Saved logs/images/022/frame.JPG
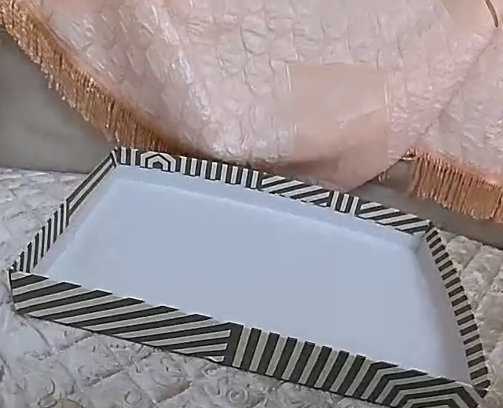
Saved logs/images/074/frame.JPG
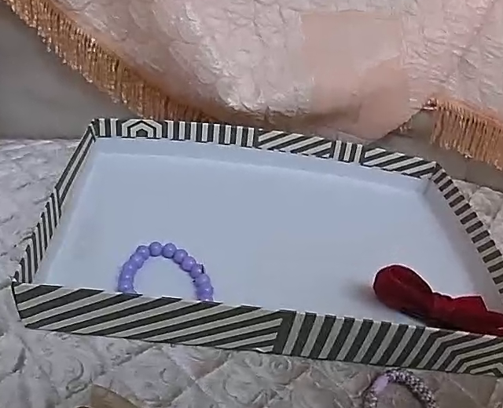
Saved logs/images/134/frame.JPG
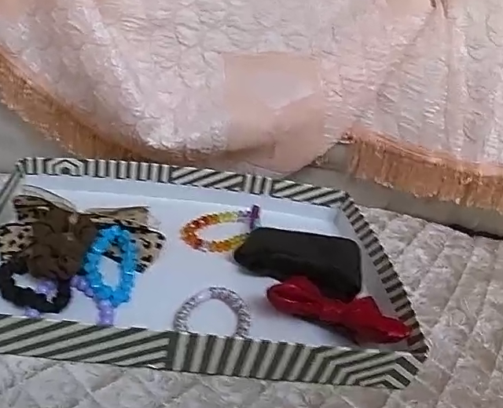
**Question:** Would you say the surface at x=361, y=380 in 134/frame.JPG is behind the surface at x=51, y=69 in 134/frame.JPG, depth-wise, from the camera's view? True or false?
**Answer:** false

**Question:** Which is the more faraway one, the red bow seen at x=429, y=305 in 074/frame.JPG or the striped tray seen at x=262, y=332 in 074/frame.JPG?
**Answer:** the red bow

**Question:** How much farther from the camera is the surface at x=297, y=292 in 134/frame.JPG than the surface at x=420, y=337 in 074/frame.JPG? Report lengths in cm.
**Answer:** 8.6 cm

